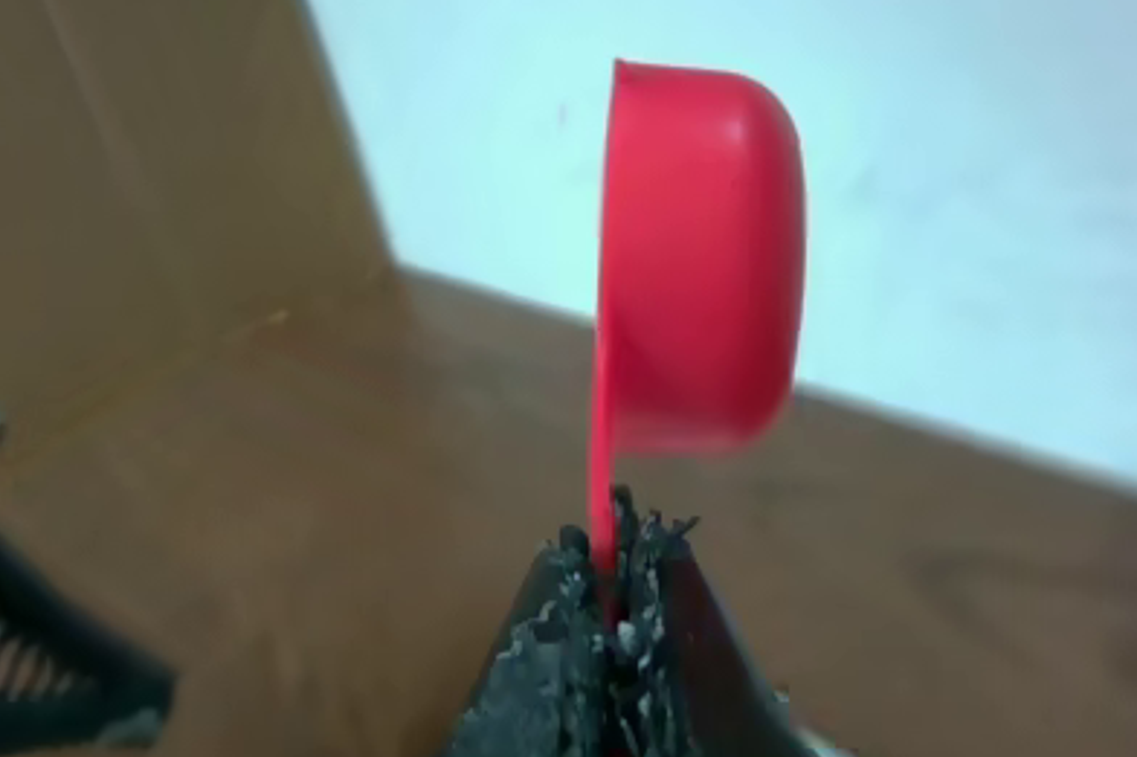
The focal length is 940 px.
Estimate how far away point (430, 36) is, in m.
0.79
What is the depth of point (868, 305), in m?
0.55
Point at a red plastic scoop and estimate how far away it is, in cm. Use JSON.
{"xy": [703, 163], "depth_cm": 9.7}
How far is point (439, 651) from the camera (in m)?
0.48
